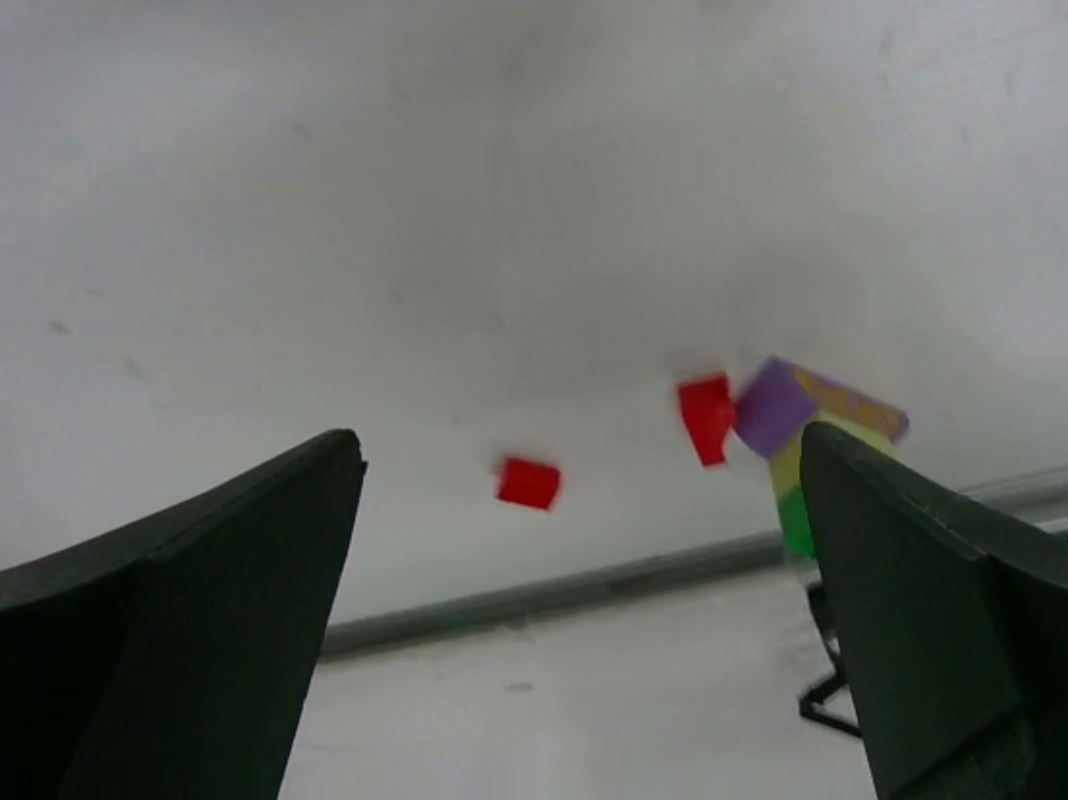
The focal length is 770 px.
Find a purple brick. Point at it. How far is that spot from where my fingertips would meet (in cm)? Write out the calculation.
Where the fingertips would meet: pixel (579, 440), depth ≈ 14.9 cm
Purple brick: pixel (777, 408), depth ≈ 27.7 cm
Forward = object depth - fingertip depth = 27.7 - 14.9 = 12.8 cm
Right of the fingertips ≈ 6.7 cm
Down from the fingertips ≈ 0.5 cm
Distance = √(forward² + right² + down²) = √(12.8² + 6.7² + 0.5²) = 14.5 cm
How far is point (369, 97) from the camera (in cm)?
21.5
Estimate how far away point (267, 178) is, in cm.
23.1
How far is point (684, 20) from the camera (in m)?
0.202
